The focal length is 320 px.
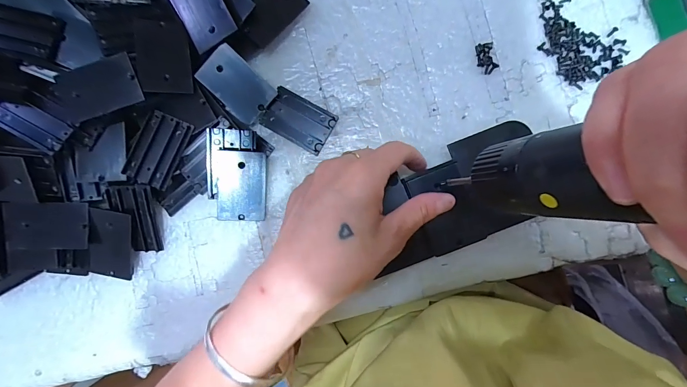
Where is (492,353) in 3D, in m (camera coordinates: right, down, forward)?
(0.095, 0.102, 0.206)

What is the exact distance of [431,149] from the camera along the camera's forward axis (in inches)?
10.08

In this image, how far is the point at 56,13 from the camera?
0.754 feet

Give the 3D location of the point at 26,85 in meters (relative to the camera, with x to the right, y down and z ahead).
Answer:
(-0.230, -0.078, 0.234)

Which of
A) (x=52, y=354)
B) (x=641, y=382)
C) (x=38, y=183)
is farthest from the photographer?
(x=52, y=354)

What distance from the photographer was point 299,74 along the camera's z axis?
26.5 centimetres

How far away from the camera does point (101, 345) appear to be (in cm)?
26.2

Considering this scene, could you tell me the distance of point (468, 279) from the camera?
0.820 ft

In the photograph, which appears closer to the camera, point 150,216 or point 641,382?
point 641,382

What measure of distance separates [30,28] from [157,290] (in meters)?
0.210

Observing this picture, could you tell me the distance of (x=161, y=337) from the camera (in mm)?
260

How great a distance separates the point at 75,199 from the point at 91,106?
74mm

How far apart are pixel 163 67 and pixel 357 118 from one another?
0.151m

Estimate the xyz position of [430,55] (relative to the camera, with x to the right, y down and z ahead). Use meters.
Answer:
(0.070, -0.111, 0.260)

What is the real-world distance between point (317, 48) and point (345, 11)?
3.8cm

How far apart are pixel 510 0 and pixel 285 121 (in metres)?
0.202

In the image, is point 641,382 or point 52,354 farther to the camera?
point 52,354

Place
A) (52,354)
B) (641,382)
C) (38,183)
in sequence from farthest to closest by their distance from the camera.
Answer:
(52,354)
(38,183)
(641,382)

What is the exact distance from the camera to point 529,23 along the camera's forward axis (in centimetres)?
25.2

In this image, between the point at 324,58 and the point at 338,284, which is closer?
the point at 338,284

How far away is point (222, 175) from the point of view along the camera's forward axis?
0.815 feet

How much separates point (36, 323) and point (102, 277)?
2.78 inches

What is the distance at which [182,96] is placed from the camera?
248mm
